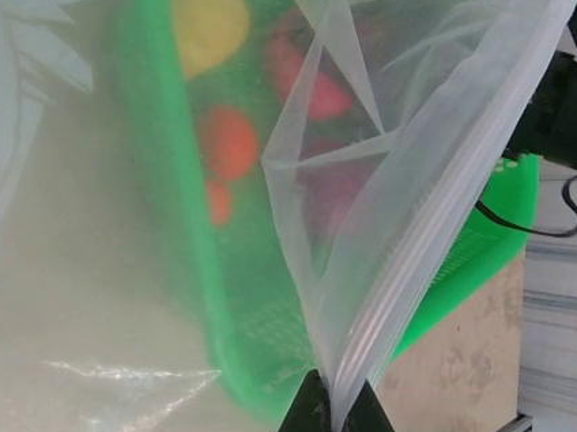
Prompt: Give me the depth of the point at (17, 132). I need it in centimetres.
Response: 25.9 cm

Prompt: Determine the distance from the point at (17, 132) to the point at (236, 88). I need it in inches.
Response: 4.4 in

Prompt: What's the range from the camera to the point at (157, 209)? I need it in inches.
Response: 12.3 in

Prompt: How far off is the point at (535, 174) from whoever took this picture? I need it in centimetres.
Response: 47.3 cm

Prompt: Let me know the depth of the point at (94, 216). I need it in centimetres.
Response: 28.8 cm

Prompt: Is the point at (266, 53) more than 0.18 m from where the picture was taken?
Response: Yes

